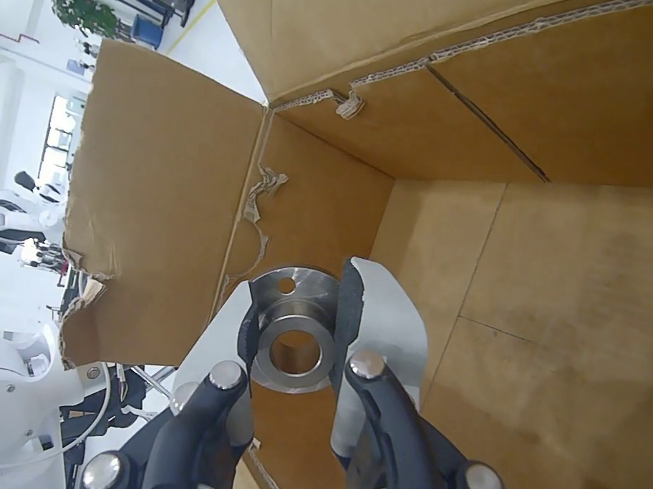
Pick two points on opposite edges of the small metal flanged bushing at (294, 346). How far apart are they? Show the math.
True size ≈ 4.9 cm
Edges: (294, 267), (294, 393)
Size in the image = 393 - 267 = 126 px
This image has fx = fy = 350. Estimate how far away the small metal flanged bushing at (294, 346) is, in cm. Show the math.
Depth = focal length · true size / size in the image = 350 · 4.9 / 126 = 13.6 cm
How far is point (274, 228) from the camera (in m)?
0.298
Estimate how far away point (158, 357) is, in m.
0.283
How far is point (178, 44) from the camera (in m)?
4.773
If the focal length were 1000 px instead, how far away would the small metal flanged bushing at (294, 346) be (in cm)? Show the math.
Depth = focal length · true size / size in the image = 1000 · 4.9 / 126 = 38.9 cm
